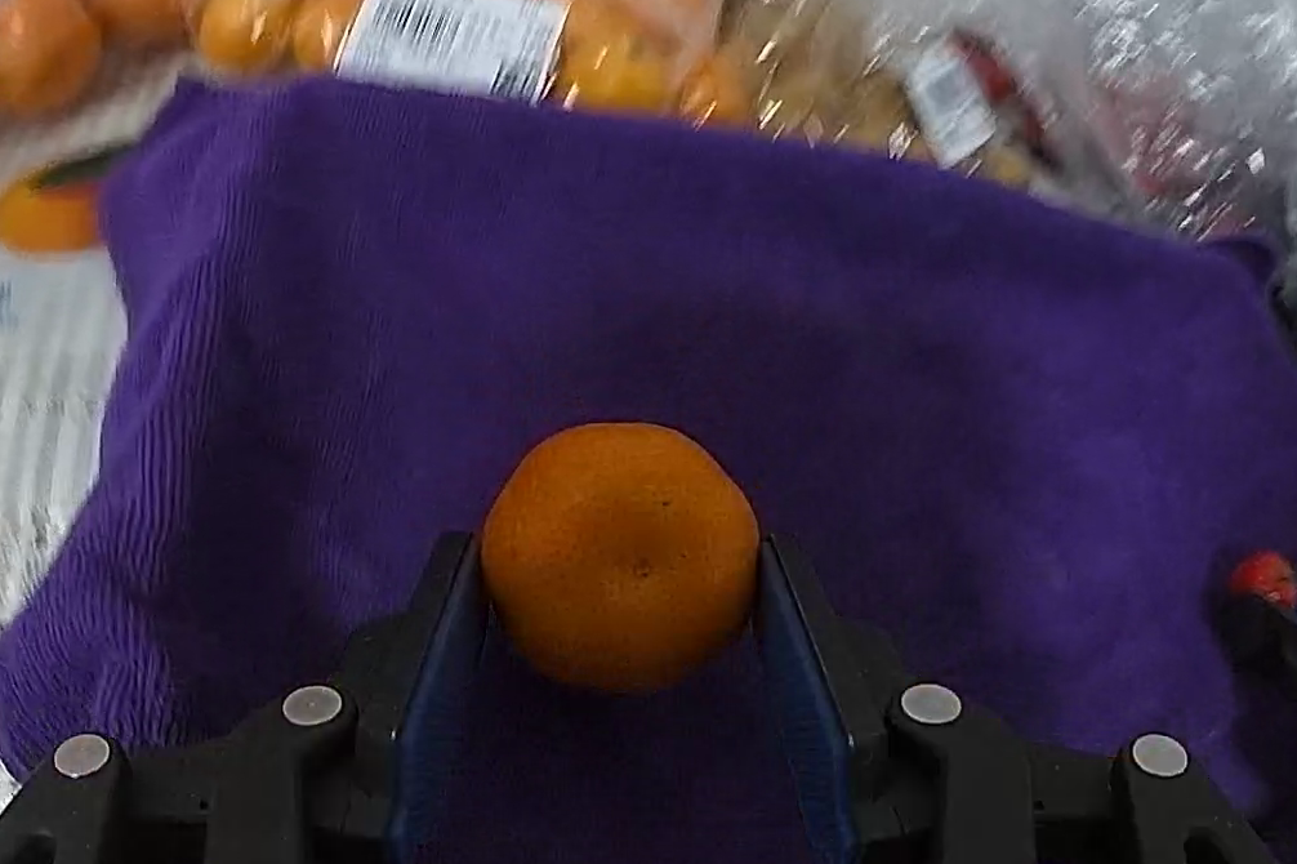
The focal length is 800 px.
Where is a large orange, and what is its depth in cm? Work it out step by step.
Pixel: (620, 542)
Opposite edges: (480, 547), (756, 567)
Size in the image = sqrt((756 - 480)**2 + (567 - 547)**2) = 277 px
True size ~ 4.0 cm
Distance from the camera = focal length * true size / size in the image = 800 * 4.0 / 277 = 11.6 cm
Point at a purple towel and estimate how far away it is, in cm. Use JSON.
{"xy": [1021, 426], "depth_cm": 19.7}
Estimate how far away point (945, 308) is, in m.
0.211
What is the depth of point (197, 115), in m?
0.166
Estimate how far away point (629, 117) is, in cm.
17.7
